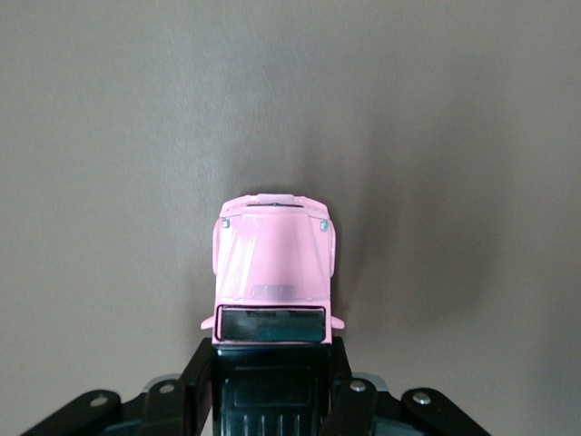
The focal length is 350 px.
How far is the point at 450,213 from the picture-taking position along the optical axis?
0.532 feet

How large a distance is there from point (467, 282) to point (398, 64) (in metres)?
0.105

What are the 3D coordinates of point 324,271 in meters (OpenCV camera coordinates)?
(0.012, 0.019, 0.138)

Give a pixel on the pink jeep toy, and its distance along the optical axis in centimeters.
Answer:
(273,268), 13.3 centimeters

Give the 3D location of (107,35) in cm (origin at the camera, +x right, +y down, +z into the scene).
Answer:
(-8.0, -8.0, 15.0)

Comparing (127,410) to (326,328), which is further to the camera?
(326,328)

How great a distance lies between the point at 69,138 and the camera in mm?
156

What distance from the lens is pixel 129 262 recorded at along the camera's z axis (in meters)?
0.164

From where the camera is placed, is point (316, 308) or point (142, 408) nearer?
point (142, 408)

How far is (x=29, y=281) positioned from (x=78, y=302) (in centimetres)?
2.5

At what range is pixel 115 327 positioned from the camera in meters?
0.169

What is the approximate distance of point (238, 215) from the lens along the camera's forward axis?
0.136 meters

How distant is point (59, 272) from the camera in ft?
0.540

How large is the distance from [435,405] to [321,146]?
107mm

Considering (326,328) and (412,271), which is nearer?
(326,328)

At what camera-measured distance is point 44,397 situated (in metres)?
0.173

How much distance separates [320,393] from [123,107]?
14.4cm

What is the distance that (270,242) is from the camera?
5.29 inches
